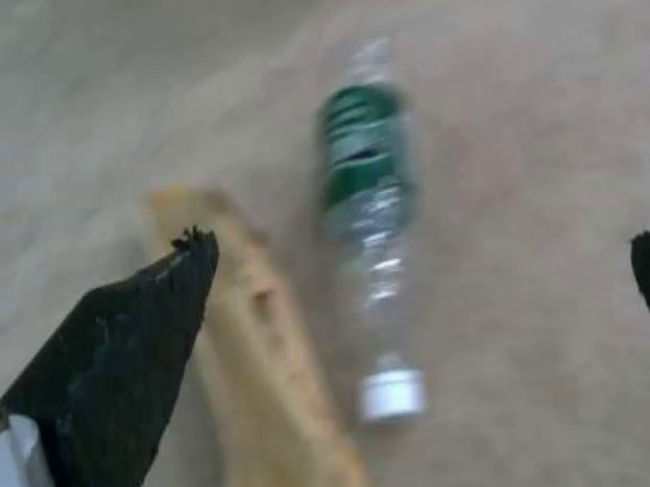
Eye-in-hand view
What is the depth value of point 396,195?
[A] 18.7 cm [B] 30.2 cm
[B]
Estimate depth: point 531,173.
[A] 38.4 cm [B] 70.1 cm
[A]
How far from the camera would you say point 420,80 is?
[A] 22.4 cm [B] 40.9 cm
[B]
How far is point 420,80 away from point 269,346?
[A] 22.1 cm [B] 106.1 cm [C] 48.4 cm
[A]
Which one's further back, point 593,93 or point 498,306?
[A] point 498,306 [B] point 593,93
[B]
